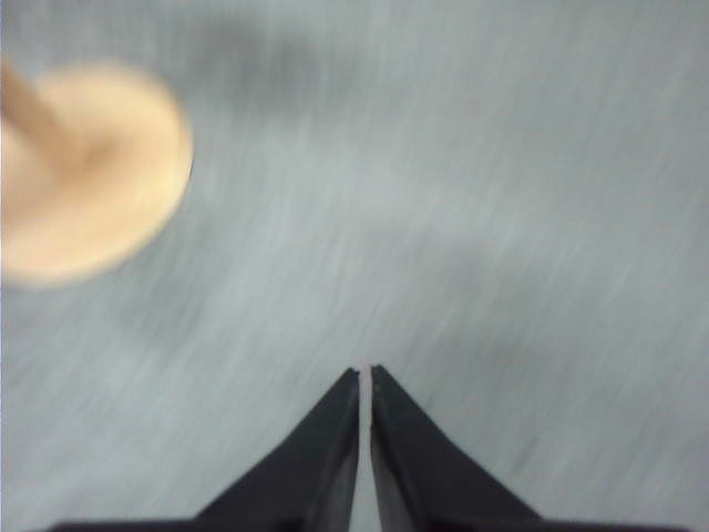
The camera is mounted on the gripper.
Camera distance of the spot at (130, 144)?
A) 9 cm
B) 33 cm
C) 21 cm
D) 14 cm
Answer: B)
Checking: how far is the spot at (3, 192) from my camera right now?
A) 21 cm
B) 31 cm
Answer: B)
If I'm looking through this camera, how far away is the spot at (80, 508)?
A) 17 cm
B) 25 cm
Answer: B)
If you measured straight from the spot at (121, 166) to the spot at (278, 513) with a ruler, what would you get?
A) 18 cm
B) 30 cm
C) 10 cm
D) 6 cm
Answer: B)
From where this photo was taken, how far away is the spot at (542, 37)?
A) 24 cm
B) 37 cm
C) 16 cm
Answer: B)
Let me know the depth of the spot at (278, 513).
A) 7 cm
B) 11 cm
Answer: A)
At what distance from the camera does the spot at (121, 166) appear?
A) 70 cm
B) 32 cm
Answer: B)
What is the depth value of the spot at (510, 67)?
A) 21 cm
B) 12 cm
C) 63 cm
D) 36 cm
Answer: D)
